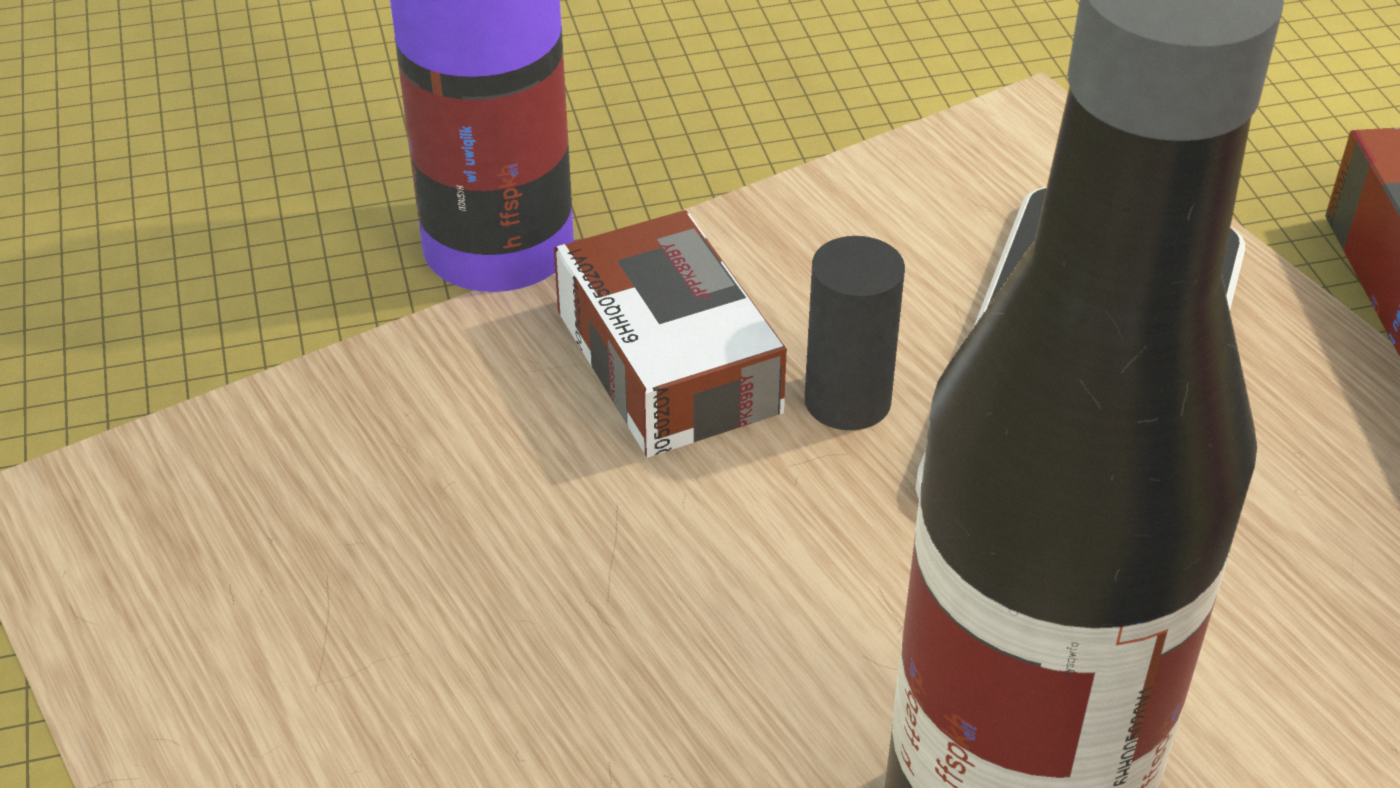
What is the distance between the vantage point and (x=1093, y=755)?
14.74 inches

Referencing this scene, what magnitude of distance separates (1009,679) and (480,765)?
0.155 metres

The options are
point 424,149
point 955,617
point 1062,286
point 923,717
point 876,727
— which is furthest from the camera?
point 424,149

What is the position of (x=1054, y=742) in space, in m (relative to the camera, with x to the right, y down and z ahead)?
(0.070, 0.068, 0.371)

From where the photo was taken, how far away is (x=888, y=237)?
0.606 meters

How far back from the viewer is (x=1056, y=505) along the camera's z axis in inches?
12.95

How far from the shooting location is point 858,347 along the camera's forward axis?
52.1 centimetres

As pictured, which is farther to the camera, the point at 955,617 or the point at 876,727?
the point at 876,727

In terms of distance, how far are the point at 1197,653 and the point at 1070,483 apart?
0.224ft

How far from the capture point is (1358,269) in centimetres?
59.0

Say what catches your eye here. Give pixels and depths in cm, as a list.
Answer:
- box (669,332): 53.4 cm

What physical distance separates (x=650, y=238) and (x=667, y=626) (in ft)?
0.422

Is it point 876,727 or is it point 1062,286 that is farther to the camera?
point 876,727

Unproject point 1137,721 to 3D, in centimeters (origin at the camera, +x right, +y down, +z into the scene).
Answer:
(8.6, 6.4, 37.1)

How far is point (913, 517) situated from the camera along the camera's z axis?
520 mm

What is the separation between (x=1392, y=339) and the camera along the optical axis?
1.868 feet

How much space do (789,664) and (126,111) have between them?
12.87 inches

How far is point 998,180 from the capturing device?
2.060 feet
